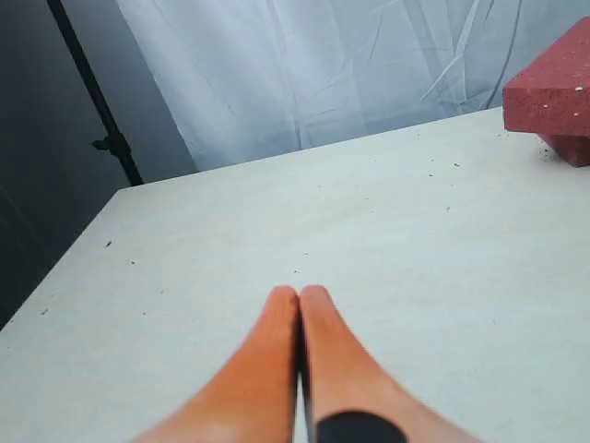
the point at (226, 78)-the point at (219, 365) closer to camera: The point at (219, 365).
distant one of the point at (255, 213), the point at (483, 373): The point at (255, 213).
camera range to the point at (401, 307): 36.5 centimeters.
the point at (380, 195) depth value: 52.1 centimeters.
